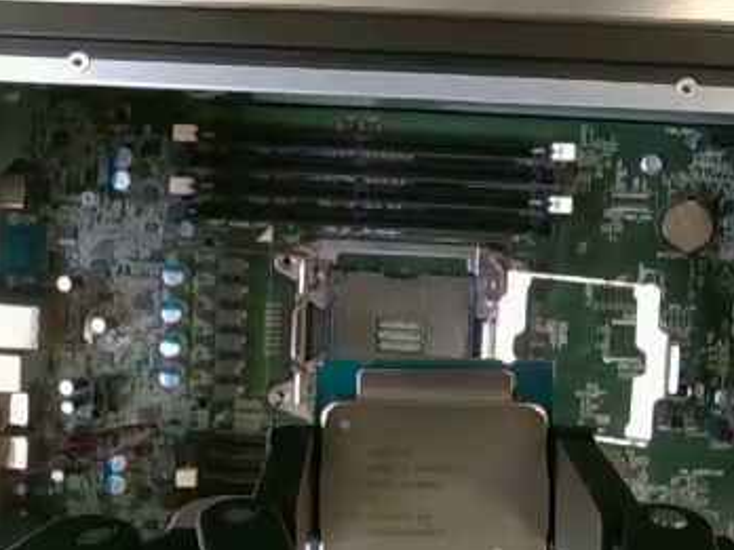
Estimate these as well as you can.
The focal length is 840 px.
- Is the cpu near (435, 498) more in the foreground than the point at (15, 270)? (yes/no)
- Yes
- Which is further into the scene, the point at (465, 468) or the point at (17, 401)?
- The point at (17, 401)
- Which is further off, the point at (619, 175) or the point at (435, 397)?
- The point at (619, 175)
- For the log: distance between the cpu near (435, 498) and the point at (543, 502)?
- 0.8 inches
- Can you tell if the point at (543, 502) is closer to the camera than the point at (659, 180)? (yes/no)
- Yes
